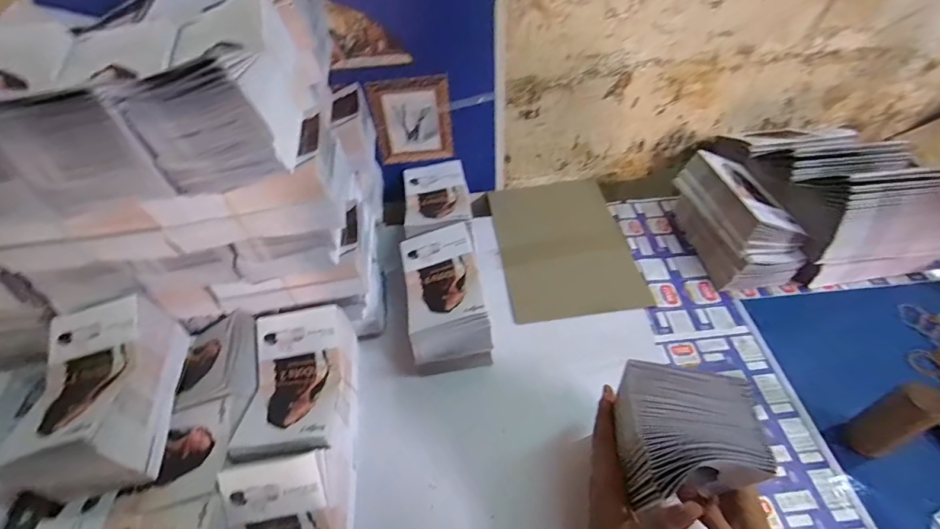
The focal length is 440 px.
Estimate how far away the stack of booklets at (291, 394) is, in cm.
52.3
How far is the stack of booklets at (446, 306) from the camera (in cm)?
60.5
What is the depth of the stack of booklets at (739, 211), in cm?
66.2
